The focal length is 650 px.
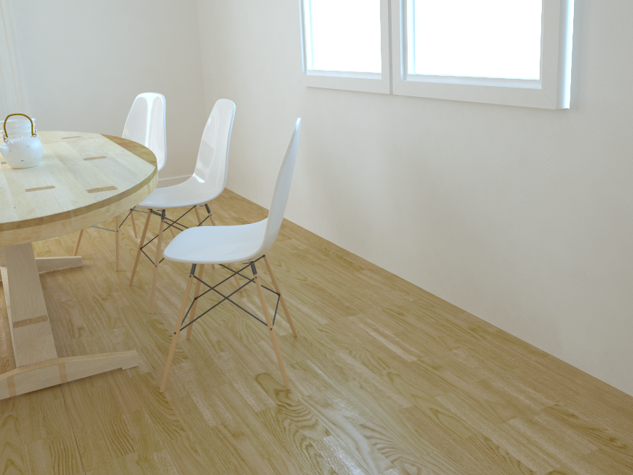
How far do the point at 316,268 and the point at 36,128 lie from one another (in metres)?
2.73

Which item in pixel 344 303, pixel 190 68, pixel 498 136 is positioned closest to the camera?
pixel 498 136

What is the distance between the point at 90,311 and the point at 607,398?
2147 mm

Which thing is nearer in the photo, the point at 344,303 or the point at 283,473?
the point at 283,473

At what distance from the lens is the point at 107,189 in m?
2.06

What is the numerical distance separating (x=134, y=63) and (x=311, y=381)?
3.59 m

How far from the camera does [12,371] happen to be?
7.44 ft

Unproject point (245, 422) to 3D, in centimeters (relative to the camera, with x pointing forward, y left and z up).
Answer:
(208, 22, -58)

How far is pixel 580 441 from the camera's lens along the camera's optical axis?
191 cm

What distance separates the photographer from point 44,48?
4.69 meters

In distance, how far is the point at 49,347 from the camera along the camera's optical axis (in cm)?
232

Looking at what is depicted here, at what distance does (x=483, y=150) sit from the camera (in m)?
2.50

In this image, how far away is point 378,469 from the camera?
6.02ft

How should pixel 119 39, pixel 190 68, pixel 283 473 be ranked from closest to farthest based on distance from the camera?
pixel 283 473 < pixel 119 39 < pixel 190 68

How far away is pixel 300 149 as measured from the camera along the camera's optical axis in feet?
12.9

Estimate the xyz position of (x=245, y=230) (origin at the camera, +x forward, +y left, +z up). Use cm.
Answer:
(247, 27, 3)

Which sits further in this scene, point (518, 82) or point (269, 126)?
point (269, 126)

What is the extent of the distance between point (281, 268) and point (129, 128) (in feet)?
4.28

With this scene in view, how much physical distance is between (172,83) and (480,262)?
11.2ft

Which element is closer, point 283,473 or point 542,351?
point 283,473

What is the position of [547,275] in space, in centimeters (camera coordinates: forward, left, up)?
(234, -83, -13)

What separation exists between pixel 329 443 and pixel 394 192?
1.45m

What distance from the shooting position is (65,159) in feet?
8.69
